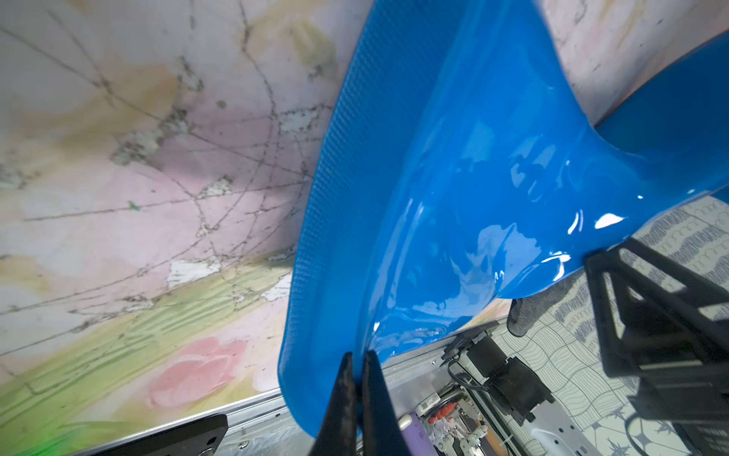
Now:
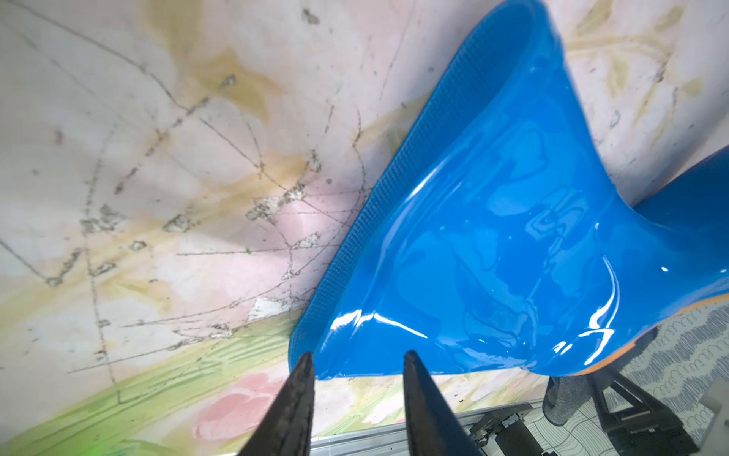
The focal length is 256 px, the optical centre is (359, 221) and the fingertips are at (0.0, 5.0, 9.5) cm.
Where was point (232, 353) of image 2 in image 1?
[162, 324]
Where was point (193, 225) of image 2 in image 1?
[30, 178]
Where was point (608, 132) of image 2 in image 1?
[572, 30]
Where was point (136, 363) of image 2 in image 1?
[34, 352]
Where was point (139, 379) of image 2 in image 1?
[48, 367]
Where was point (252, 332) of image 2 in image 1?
[180, 299]
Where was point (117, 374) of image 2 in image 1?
[14, 367]
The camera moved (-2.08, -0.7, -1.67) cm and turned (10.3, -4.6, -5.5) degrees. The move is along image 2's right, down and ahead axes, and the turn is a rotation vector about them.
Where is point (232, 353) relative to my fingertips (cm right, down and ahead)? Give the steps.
Same point in image 1: (162, 324)
Lens distortion: small
Without the rotation = (162, 324) rotated by (-10.3, 4.6, 5.5) degrees = (167, 354)
Disparity in x = 167 − 232 = -65 px
Pixels from centre = 167 − 359 = -192 px
Depth = (focal length × move right − pixels from centre × move ahead) ÷ disparity = (256 × (-2.08) − (-192) × (-1.67)) ÷ (-65) = (-532.48 − 320.64) ÷ (-65) = -853.12 ÷ (-65) = 13.1 cm
Right of the camera ≈ -6.5 cm
Down from the camera ≈ 6.3 cm
From the fingertips = (right, down, depth) − fingertips = (-6.5, 6.3, 13.1) − (0.0, 5.0, 9.5) = (-6.5, 1.3, 3.6) cm
Is that point where the fingertips would close? no
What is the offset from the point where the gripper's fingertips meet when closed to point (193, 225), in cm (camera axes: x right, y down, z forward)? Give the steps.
Same point in image 1: (30, 178)
Lens distortion: small
Without the rotation = (30, 178) rotated by (-10.3, 4.6, 5.5) degrees = (89, 199)
Disparity in x = 89 − 193 = -104 px
Pixels from centre = 89 − 359 = -270 px
Depth = (focal length × move right − pixels from centre × move ahead) ÷ disparity = (256 × (-2.08) − (-270) × (-1.67)) ÷ (-104) = (-532.48 − 450.9) ÷ (-104) = -983.38 ÷ (-104) = 9.5 cm
Right of the camera = (x − centre x) × depth ÷ focal length = (193 − 359) × 9.5 ÷ 256 = -6.2 cm
Down from the camera = (y − centre y) × depth ÷ focal length = (225 − 221) × 9.5 ÷ 256 = 0.1 cm
From the fingertips = (right, down, depth) − fingertips = (-6.2, 0.1, 9.5) − (0.0, 5.0, 9.5) = (-6.2, -4.9, 0.0) cm
Is that point where the fingertips would close? no
